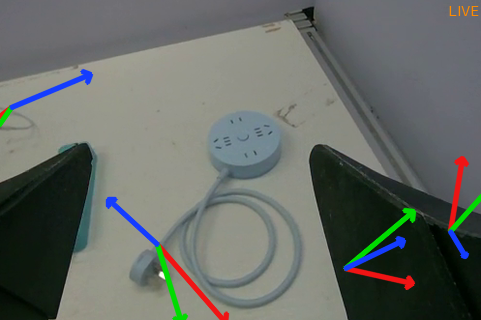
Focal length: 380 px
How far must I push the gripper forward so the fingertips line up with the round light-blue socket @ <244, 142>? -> roughly 0.213 m
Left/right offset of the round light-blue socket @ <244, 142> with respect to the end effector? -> right 0.056 m
